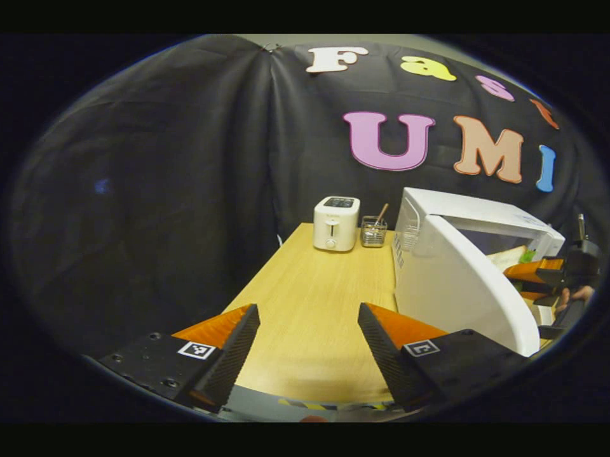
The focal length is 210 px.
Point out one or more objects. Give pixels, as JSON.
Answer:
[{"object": "sandwich", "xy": [509, 257]}]

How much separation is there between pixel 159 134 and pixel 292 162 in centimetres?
49.8

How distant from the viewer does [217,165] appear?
565 millimetres

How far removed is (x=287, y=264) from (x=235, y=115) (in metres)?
0.595

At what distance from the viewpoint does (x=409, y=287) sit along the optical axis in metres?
0.331

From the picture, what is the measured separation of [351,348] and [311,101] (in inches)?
34.11

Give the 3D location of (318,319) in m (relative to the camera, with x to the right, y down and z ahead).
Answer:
(0.025, 0.192, 0.341)

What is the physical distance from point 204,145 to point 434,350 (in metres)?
0.662

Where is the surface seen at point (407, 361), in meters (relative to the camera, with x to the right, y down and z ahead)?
(0.043, 0.063, 0.059)

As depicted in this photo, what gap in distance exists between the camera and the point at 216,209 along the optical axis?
0.596m

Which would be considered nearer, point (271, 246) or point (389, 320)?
point (389, 320)

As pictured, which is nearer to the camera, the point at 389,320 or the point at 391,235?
the point at 389,320

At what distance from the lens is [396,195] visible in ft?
2.172

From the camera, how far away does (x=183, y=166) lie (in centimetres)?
45.6

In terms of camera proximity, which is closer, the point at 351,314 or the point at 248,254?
the point at 351,314

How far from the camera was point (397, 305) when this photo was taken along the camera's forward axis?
36.6 cm

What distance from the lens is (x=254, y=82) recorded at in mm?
591

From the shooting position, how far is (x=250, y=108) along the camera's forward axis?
620 millimetres
